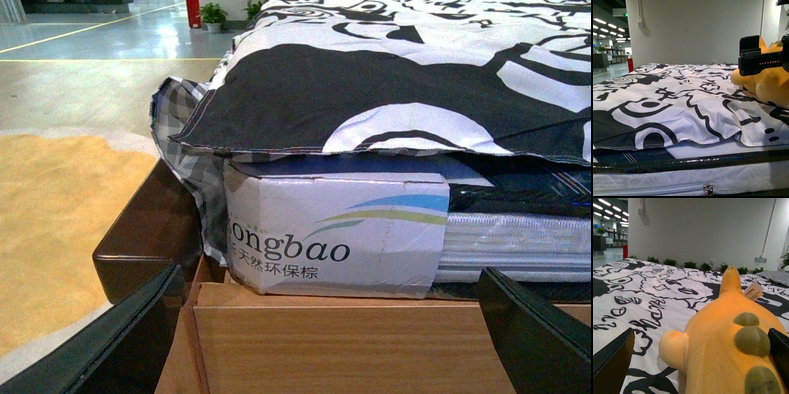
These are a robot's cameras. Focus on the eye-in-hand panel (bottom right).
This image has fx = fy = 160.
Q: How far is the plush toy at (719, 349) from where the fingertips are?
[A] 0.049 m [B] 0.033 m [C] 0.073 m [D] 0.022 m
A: D
